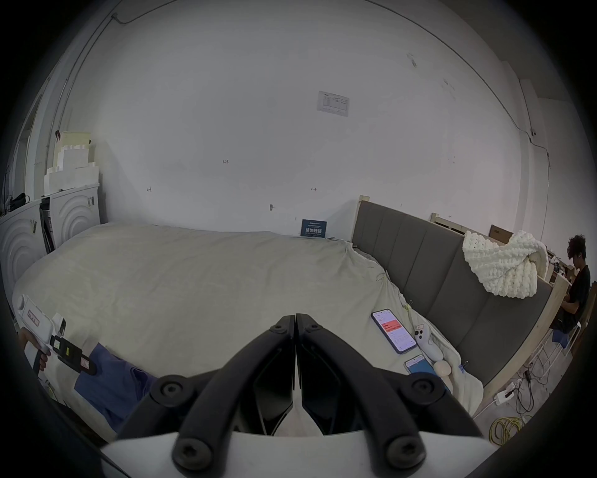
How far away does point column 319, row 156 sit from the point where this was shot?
That's 109.9 cm.
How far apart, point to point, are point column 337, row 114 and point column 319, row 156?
About 34.7 cm, straight-line.
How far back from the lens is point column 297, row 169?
111.1 cm from the camera.
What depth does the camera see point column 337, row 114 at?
Around 100.5 cm.
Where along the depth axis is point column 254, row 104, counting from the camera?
92.6 cm or so.
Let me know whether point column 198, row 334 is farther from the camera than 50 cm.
nope
